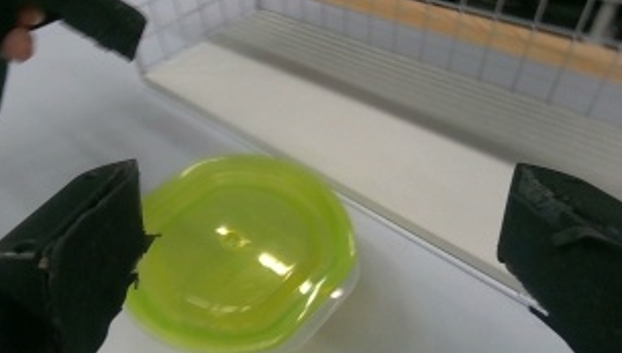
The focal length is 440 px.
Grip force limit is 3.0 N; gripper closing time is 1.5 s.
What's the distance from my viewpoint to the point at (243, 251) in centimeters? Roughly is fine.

20 cm

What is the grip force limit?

3.0 N

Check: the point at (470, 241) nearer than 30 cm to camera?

yes

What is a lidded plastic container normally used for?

Storing food or small items

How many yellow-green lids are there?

There is one yellow-green lid.

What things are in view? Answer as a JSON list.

["container with a translucent yellow-green lid", "dark gripper jaws", "wire mesh", "white board", "light wooden strip", "white surface"]

